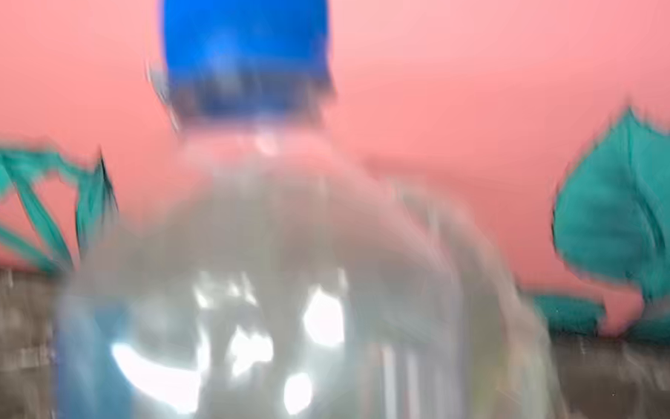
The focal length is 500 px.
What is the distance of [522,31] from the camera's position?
0.476m

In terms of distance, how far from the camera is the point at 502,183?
57.2 centimetres

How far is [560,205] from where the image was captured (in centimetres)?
58.6

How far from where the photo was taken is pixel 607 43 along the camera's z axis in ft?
1.573

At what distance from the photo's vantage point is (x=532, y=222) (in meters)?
0.604

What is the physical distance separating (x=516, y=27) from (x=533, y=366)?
300mm

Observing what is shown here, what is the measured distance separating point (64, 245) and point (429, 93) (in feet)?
1.729

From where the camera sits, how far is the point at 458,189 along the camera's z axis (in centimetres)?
58.0

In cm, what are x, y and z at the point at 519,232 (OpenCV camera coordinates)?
(20.3, 2.8, 61.3)

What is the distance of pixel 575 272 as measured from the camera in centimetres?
64.3

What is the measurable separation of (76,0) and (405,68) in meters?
0.320

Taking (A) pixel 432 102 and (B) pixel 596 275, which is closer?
(A) pixel 432 102

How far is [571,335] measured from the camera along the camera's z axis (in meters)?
0.639

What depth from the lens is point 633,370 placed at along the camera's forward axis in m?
0.611

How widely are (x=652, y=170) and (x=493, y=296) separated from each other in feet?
1.077

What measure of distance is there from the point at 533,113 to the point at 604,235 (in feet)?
0.579

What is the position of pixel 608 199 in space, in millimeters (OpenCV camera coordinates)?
(277, -6, 577)

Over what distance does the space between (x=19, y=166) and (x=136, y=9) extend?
10.72 inches

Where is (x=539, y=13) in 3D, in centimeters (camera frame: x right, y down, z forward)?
(16.4, -14.9, 46.6)
